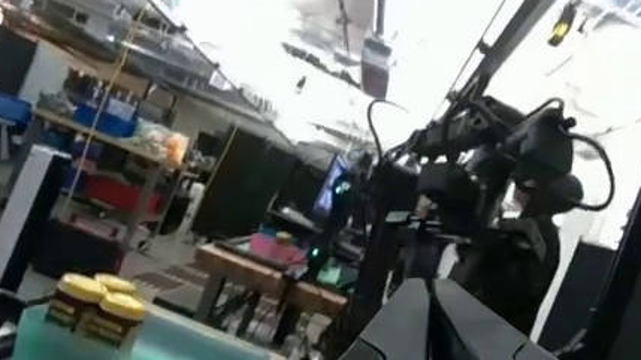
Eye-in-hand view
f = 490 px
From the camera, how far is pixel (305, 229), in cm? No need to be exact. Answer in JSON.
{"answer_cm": 329}
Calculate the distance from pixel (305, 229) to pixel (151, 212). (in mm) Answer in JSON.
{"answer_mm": 2187}
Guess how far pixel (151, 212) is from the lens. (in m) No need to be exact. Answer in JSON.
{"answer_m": 4.88}
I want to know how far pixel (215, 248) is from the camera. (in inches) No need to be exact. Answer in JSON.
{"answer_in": 77}
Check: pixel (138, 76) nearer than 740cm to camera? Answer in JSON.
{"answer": true}
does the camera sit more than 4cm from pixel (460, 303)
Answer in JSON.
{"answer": true}
